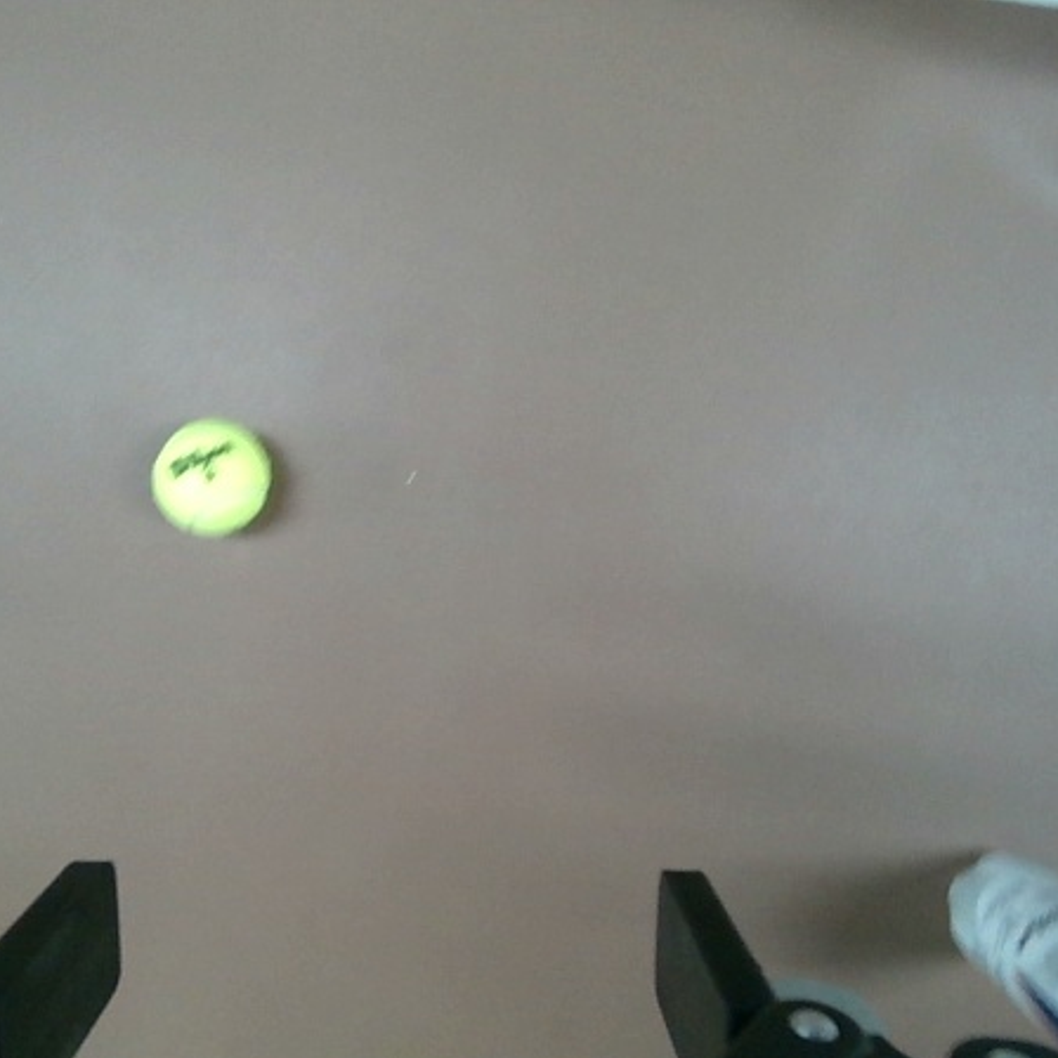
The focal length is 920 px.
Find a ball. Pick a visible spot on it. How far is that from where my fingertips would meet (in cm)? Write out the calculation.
Where the fingertips would meet: at (389, 920), depth ≈ 16.4 cm
Ball: at (211, 475), depth ≈ 53.9 cm
Ahead = object depth - fingertip depth = 53.9 - 16.4 = 37.5 cm
Right of the fingertips ≈ -12.8 cm
Down from the fingertips ≈ -12.0 cm
Straight-line distance = sqrt(ahead^2 + right^2 + down^2) = sqrt(37.5^2 + (-12.8)^2 + (-12.0)^2) = 41.4 cm
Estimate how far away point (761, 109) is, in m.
0.565
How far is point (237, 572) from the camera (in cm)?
60.8
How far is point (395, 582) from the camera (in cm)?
60.5
